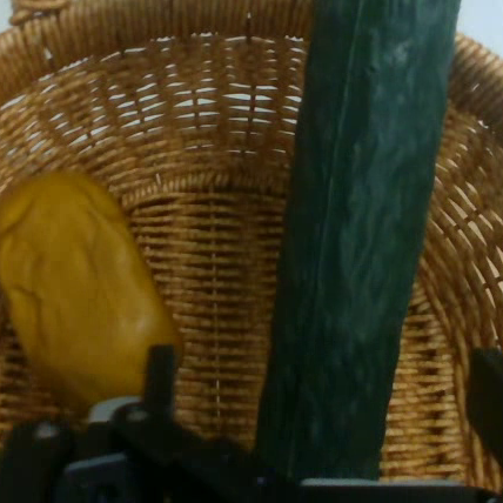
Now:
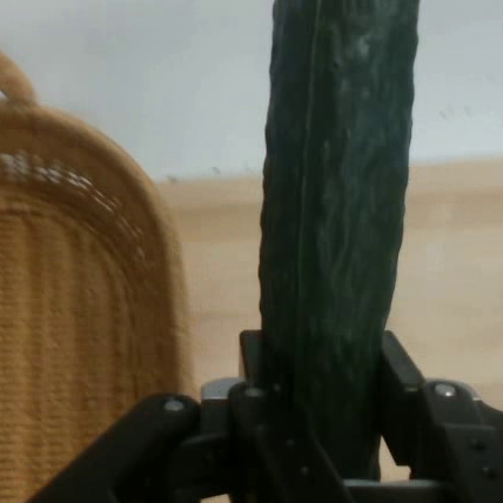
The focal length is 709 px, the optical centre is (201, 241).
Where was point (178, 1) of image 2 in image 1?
out of view
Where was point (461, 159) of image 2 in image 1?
out of view
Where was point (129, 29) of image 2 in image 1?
out of view
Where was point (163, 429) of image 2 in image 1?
on the gripper
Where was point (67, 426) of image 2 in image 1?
out of view
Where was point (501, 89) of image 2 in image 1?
out of view
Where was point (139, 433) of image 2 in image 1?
on the gripper
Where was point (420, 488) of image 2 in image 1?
on the gripper
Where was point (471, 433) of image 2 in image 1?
on the gripper
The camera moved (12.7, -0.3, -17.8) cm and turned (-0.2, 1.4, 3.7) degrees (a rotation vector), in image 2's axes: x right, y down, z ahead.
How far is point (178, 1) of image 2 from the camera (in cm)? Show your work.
Match in image 1: out of view, so can't triangulate
Depth ≈ 52.6 cm
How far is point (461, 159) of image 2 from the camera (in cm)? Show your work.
Match in image 1: out of view, so can't triangulate
Depth ≈ 45.9 cm
